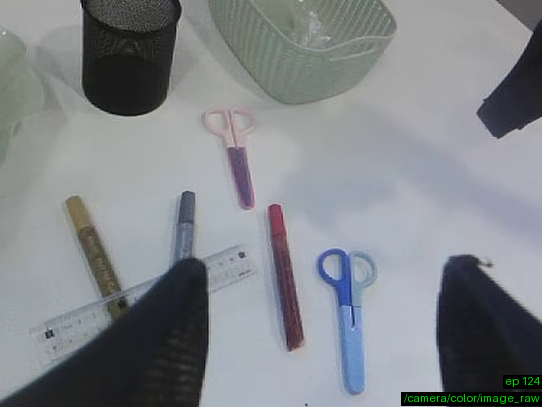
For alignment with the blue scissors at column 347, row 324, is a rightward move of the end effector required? yes
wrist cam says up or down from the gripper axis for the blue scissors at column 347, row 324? down
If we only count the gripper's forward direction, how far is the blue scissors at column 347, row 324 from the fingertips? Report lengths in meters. 0.291 m
